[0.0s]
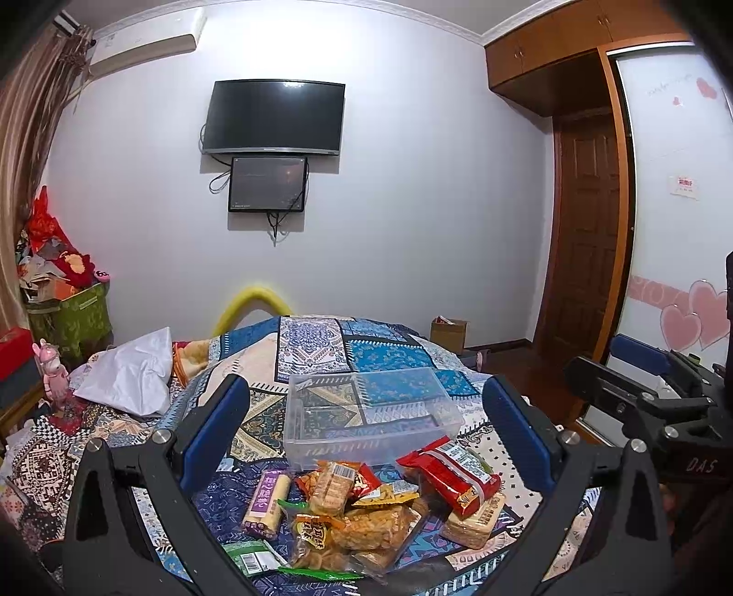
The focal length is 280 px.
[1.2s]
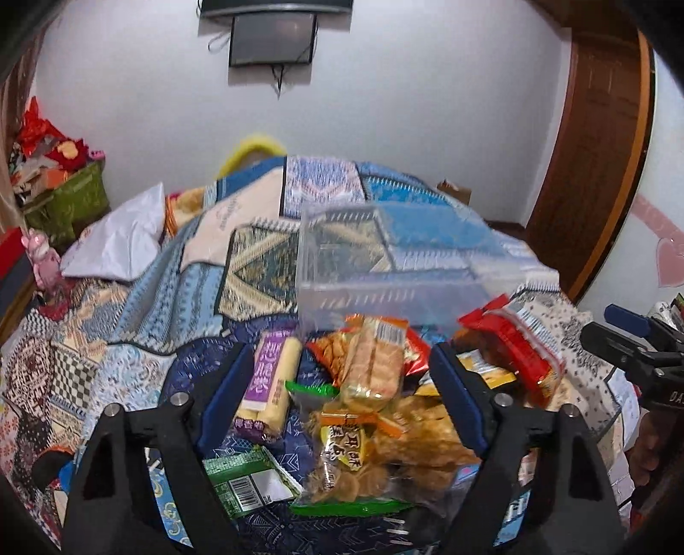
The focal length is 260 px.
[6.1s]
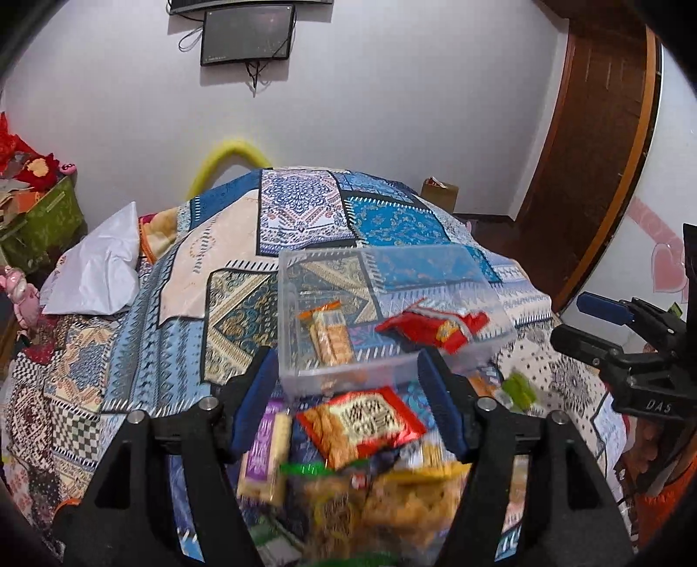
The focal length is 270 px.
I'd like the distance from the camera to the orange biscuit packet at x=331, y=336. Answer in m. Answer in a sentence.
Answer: Along the camera's viewing axis, the orange biscuit packet at x=331, y=336 is 0.3 meters out.
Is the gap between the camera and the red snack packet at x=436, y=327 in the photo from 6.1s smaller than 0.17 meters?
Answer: no
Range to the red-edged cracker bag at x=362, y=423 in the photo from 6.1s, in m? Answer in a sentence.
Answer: The red-edged cracker bag at x=362, y=423 in the photo from 6.1s has a depth from the camera of 0.2 meters.
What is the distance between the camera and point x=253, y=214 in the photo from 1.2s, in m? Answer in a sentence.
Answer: From where the picture was taken, point x=253, y=214 in the photo from 1.2s is about 0.4 meters away.
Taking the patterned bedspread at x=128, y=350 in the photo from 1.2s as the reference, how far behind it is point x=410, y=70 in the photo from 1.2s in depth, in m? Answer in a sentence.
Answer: The front-to-back separation from the patterned bedspread at x=128, y=350 in the photo from 1.2s back to point x=410, y=70 in the photo from 1.2s is 0.8 meters.
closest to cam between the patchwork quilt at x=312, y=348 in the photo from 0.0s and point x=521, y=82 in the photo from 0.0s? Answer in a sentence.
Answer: Of the patchwork quilt at x=312, y=348 in the photo from 0.0s and point x=521, y=82 in the photo from 0.0s, the camera is closer to the patchwork quilt at x=312, y=348 in the photo from 0.0s.
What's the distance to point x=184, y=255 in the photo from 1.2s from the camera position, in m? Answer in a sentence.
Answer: Point x=184, y=255 in the photo from 1.2s sits 0.4 meters from the camera.
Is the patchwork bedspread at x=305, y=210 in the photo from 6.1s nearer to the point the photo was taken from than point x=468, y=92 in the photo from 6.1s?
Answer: yes
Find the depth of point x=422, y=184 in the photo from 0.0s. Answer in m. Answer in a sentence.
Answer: In camera coordinates, point x=422, y=184 in the photo from 0.0s has a depth of 1.6 meters.
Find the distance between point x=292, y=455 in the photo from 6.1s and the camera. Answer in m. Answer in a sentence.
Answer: Measured from the camera, point x=292, y=455 in the photo from 6.1s is 0.2 meters away.
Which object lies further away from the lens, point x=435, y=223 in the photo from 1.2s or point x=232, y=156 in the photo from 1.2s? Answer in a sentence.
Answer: Comparing how far point x=435, y=223 in the photo from 1.2s and point x=232, y=156 in the photo from 1.2s are from the camera, the farther is point x=232, y=156 in the photo from 1.2s.
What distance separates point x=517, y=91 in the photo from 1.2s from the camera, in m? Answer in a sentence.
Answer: The depth of point x=517, y=91 in the photo from 1.2s is 1.1 meters.
